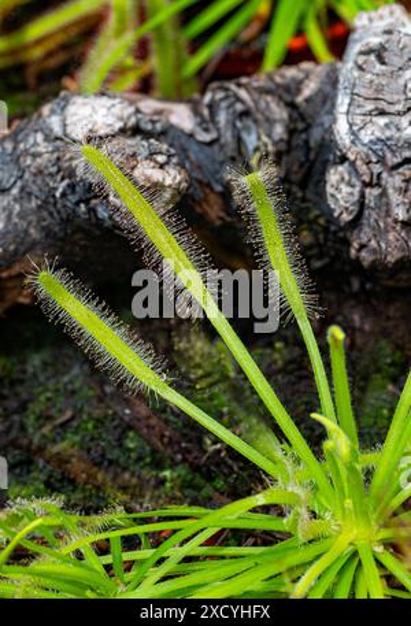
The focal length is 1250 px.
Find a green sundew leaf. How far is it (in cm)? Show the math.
Pixel: (200, 293)
Edge pixels: (91, 145), (329, 496)
Span in pixels = sqrt((329 - 91)^2 + (496 - 145)^2) = 424 px
True span ≈ 7.5 cm
Depth = focal length * true span / span in pixels = 1250 * 7.5 / 424 = 22.1 cm
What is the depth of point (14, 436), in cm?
27.1
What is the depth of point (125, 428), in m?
0.269
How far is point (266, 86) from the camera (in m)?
0.271
